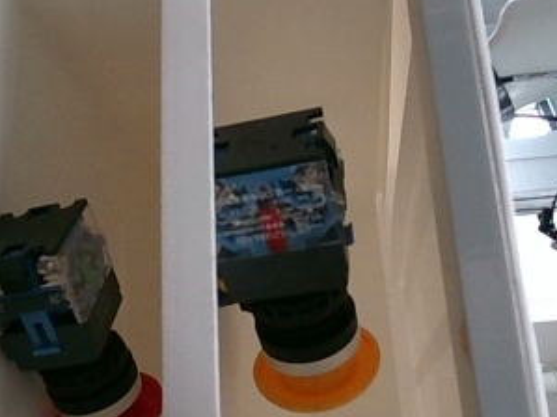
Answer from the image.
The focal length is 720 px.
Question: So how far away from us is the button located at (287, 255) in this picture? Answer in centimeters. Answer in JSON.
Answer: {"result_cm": 18.0}

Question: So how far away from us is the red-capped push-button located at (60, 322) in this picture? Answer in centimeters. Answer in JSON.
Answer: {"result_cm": 19.9}

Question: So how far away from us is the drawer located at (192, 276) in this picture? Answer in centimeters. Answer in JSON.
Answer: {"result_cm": 15.2}

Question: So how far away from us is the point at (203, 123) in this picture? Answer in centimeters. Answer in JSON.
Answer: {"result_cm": 16.2}

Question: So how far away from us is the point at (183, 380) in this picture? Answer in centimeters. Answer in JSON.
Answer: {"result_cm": 14.8}

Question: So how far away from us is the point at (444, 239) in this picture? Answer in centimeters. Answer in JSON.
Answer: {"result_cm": 14.8}

